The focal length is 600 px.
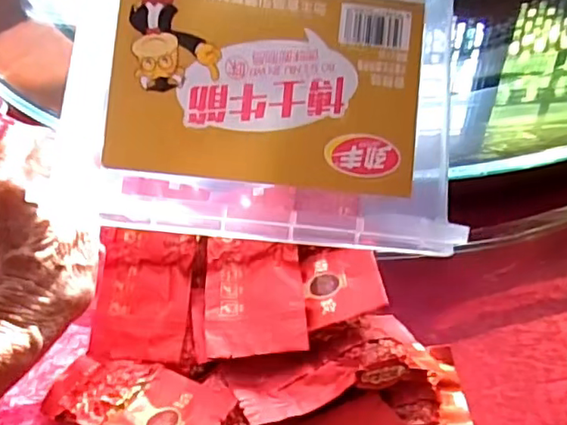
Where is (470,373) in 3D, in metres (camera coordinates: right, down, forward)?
(0.108, 0.093, 0.357)

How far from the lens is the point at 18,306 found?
267 millimetres

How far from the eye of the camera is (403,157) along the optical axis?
0.275m

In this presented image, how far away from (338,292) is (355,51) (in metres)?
0.136

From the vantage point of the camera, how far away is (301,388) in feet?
1.042

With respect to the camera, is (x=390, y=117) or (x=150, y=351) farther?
(x=150, y=351)

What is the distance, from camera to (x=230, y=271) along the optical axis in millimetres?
355

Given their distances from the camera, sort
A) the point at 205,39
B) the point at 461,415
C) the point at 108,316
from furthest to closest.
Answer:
the point at 108,316
the point at 461,415
the point at 205,39

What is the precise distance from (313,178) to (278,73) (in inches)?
1.91

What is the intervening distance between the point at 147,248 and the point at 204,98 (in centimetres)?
13.7

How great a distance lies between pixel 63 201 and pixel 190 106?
8.6 centimetres

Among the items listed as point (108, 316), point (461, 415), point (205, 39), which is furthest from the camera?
point (108, 316)

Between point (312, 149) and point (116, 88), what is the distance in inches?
3.46

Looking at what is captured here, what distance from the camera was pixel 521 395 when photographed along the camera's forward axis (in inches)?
13.71

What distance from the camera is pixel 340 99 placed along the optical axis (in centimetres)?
27.1

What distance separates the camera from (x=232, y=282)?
0.351 m

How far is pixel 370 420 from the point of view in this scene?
318 millimetres

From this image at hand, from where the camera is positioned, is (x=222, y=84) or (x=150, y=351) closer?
(x=222, y=84)

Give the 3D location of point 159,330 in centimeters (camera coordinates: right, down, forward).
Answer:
(-7.4, 7.0, 35.5)

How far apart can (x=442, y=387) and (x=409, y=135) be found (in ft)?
0.485

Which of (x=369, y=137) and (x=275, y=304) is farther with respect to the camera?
(x=275, y=304)

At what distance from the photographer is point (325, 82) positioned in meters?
0.270

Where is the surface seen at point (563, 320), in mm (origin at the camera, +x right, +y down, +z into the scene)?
(174, 68, 389)
